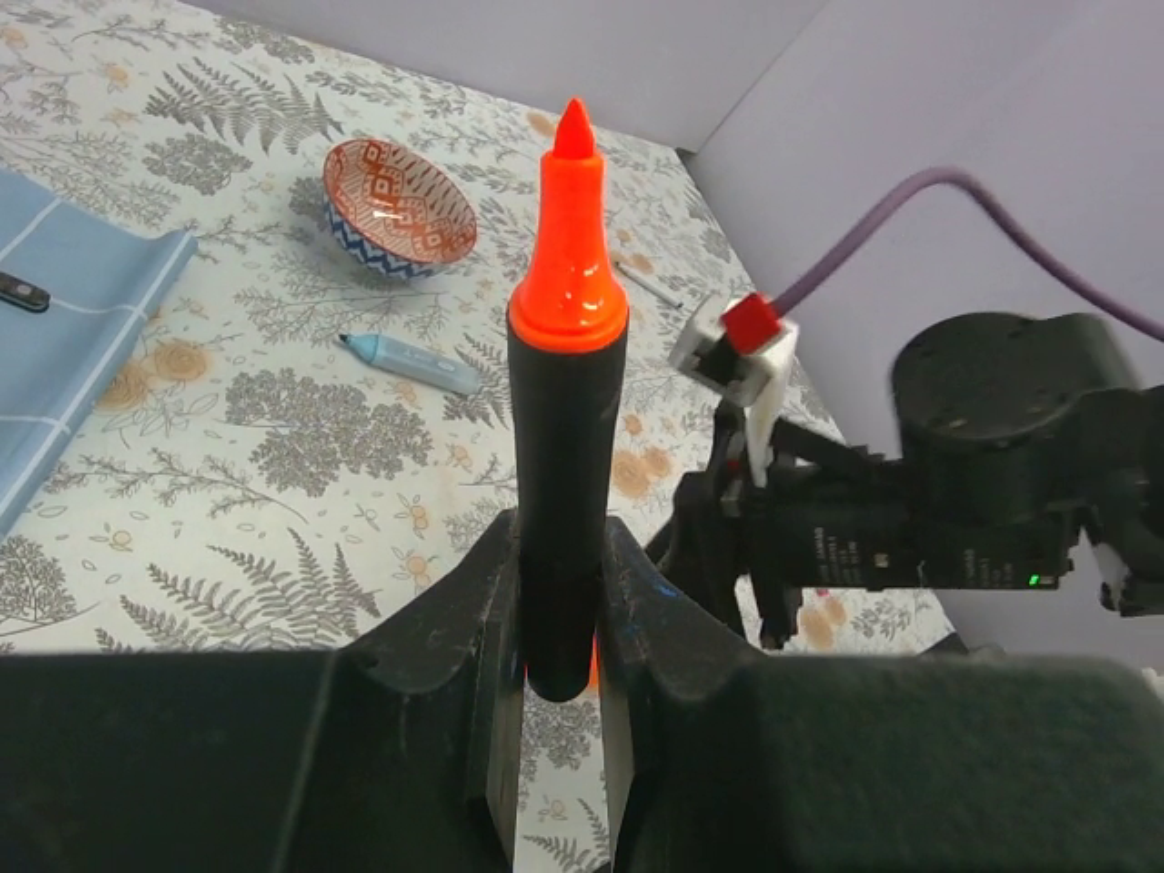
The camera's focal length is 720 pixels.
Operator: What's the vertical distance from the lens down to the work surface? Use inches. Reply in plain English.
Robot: The camera is 14.9 inches above the work surface.
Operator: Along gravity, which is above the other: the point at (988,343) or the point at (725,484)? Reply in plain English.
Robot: The one that's higher is the point at (988,343).
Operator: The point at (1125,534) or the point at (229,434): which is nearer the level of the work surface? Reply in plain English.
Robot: Of the point at (1125,534) and the point at (229,434), the point at (229,434) is lower.
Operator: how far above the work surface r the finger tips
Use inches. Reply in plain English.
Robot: The fingertips are 10.6 inches off the work surface.
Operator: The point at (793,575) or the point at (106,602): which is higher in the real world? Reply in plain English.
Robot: Of the point at (793,575) and the point at (106,602), the point at (793,575) is higher.
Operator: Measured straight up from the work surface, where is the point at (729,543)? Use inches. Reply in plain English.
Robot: Relative to the work surface, the height of the point at (729,543) is 7.6 inches.
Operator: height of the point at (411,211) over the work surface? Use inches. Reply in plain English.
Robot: Measured up from the work surface, the point at (411,211) is at 0.9 inches.
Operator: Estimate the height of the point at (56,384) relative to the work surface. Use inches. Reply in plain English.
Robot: The point at (56,384) is 0.6 inches above the work surface.
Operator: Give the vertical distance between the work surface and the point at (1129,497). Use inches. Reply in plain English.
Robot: The point at (1129,497) is 12.3 inches above the work surface.
